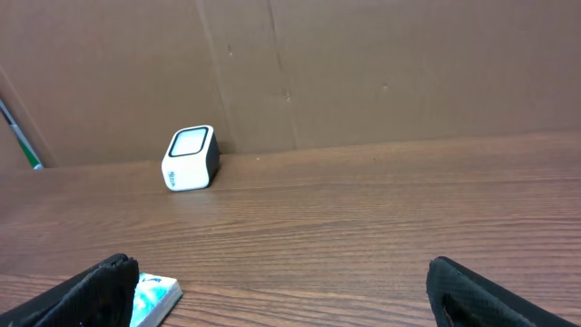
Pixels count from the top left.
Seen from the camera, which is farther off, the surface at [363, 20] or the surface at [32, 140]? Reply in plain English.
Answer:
Comparing the surface at [32, 140] and the surface at [363, 20], the more distant object is the surface at [32, 140].
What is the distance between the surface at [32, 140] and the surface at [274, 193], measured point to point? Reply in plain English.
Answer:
A string stretched from the surface at [32, 140] to the surface at [274, 193] would measure 83.7 centimeters.
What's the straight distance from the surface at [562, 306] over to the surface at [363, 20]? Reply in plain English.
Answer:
Straight-line distance, the surface at [562, 306] to the surface at [363, 20]: 47.5 centimeters.
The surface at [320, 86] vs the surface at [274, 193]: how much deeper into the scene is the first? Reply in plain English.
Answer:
The offset in depth of the surface at [320, 86] relative to the surface at [274, 193] is 8.8 centimeters.
